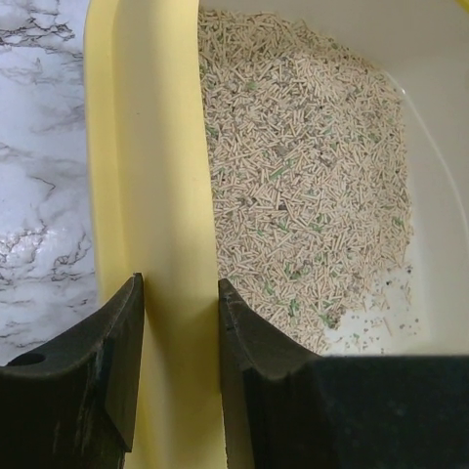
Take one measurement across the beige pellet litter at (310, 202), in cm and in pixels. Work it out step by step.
True size ~ 22.4 cm
Edges: (294, 24), (324, 345)
Apparent size = sqrt((324 - 294)**2 + (345 - 24)**2) = 322 px
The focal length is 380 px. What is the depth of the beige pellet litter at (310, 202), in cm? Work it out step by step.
Depth = focal length * true size / apparent size = 380 * 22.4 / 322 = 26.4 cm
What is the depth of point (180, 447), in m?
0.133
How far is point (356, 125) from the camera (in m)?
0.282
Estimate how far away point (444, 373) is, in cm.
3.3
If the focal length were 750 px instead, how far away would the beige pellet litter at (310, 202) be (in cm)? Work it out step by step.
Depth = focal length * true size / apparent size = 750 * 22.4 / 322 = 52.2 cm
